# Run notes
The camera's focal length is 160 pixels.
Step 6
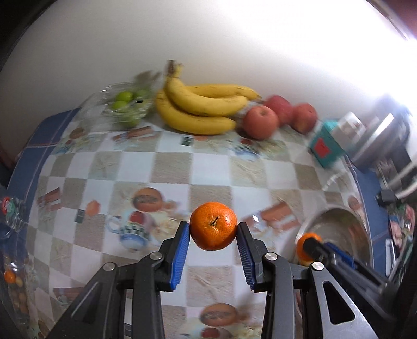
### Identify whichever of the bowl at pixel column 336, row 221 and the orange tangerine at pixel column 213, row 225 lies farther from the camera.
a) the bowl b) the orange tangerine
a

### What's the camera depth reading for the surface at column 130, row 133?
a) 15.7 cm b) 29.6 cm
b

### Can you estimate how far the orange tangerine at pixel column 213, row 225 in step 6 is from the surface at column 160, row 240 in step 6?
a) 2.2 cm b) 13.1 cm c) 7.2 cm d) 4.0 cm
b

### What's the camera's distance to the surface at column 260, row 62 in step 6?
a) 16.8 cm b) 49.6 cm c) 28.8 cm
c

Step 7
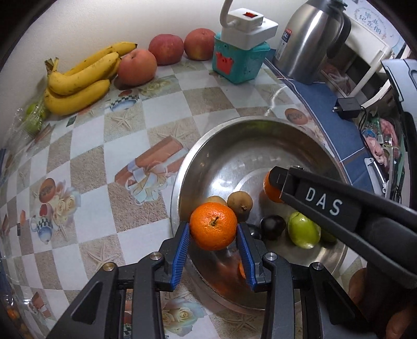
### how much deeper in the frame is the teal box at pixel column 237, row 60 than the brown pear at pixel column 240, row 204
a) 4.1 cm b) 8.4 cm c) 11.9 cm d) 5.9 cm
a

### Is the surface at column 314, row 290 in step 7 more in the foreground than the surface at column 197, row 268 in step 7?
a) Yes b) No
a

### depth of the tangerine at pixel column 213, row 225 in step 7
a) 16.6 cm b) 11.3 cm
b

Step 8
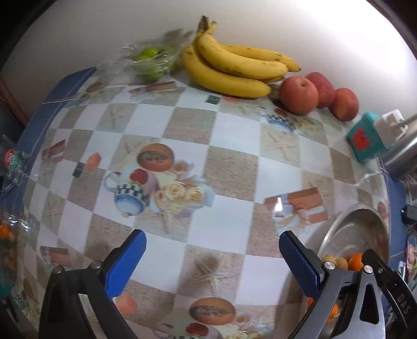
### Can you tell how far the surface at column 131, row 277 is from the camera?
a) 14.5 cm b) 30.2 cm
a

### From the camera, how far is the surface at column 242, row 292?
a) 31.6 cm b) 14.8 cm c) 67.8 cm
b

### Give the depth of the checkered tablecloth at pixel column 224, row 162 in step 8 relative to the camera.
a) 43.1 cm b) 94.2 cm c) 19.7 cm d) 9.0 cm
c

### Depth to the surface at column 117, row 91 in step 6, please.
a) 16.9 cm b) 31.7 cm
b

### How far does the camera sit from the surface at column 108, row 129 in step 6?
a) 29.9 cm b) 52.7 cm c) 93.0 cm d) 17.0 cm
a

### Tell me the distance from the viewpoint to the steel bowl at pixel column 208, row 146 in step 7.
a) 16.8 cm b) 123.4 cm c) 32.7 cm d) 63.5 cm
a

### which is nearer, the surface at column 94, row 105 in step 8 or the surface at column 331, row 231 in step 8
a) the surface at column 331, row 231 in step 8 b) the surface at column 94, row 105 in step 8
a

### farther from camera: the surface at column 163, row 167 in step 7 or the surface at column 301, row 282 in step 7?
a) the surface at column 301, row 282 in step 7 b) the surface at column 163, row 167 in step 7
b

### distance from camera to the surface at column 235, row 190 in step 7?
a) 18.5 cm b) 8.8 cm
a

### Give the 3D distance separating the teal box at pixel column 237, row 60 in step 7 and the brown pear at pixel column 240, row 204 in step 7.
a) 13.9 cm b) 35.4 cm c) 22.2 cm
c

